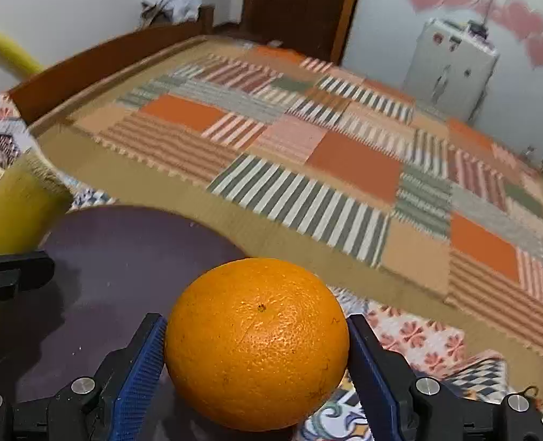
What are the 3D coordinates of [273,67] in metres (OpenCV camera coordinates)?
(0.012, -0.469, 0.938)

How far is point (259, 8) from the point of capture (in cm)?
223.6

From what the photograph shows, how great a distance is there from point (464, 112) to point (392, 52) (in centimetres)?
57.4

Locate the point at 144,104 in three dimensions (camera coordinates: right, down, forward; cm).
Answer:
(-28.4, -27.0, 68.5)

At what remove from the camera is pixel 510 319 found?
43.6 centimetres

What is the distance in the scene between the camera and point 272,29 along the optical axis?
91.39 inches

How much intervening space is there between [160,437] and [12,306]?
110 mm

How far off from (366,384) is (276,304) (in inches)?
1.41

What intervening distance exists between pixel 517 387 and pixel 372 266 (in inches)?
12.31

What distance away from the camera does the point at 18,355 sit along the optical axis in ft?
0.41

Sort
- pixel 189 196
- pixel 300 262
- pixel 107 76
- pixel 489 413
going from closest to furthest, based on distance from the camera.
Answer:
pixel 489 413, pixel 300 262, pixel 189 196, pixel 107 76

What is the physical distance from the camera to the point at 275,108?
2.432 ft

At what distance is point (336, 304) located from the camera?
0.10m

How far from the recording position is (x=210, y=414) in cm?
8.7

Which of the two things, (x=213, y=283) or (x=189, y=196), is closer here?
(x=213, y=283)

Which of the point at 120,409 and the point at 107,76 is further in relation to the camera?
the point at 107,76

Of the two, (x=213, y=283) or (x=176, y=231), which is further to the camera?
(x=176, y=231)

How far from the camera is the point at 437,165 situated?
0.71 m

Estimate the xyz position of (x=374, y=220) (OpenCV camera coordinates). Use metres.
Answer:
(0.171, -0.002, 0.532)

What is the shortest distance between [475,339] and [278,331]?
458mm

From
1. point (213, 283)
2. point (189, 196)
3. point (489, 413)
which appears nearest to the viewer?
point (489, 413)

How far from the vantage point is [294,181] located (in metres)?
0.57

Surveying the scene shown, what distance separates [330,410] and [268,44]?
2612 mm
